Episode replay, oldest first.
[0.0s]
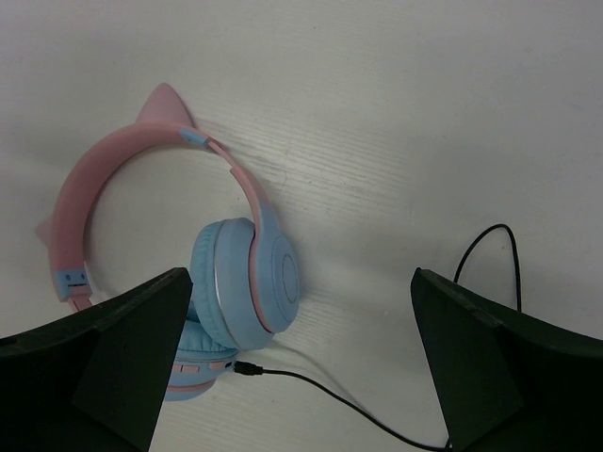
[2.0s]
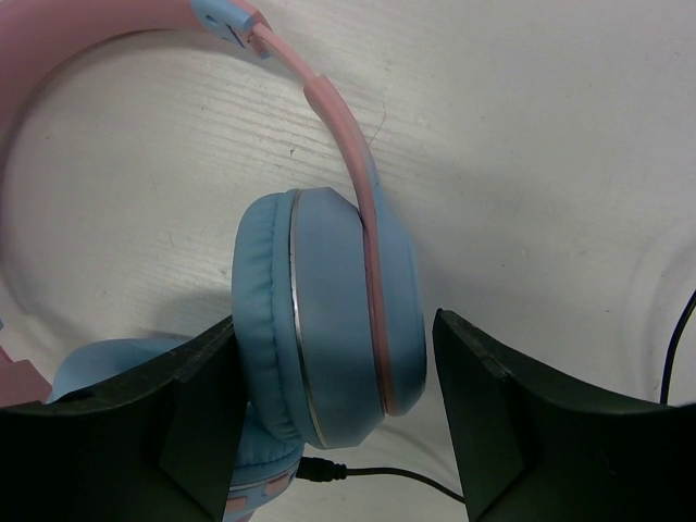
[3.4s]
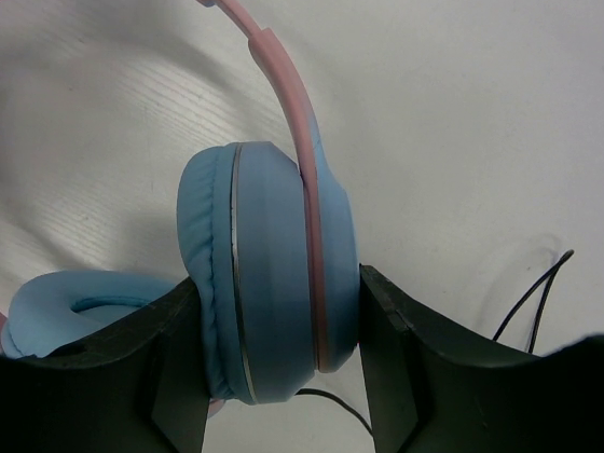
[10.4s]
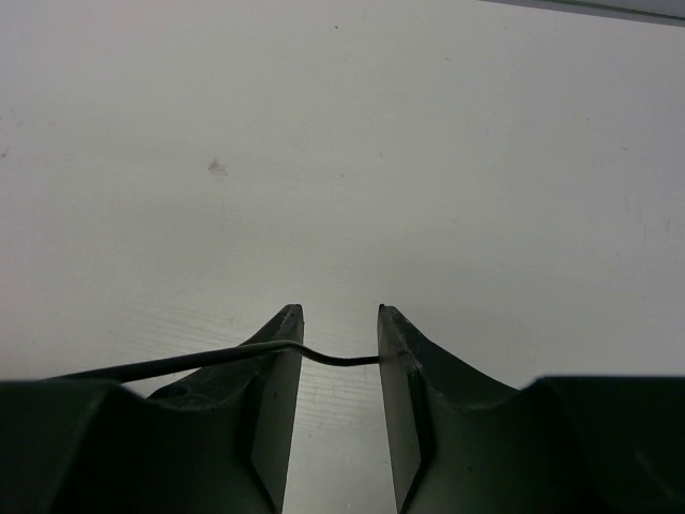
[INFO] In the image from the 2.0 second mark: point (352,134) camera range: 14.0 centimetres
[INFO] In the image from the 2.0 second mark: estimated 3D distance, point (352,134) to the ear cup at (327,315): 6.2 centimetres
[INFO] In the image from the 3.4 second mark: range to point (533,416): 4.4 centimetres
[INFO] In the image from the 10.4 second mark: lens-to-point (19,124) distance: 38.3 centimetres
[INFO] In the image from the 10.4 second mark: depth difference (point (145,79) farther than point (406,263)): 8.0 centimetres
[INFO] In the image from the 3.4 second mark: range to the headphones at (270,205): 11.8 centimetres
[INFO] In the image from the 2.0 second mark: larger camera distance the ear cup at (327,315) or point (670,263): Point (670,263)
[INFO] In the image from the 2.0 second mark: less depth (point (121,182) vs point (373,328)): Point (373,328)
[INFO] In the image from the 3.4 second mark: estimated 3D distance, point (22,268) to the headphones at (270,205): 18.8 centimetres
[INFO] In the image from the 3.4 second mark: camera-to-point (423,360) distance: 7.1 centimetres
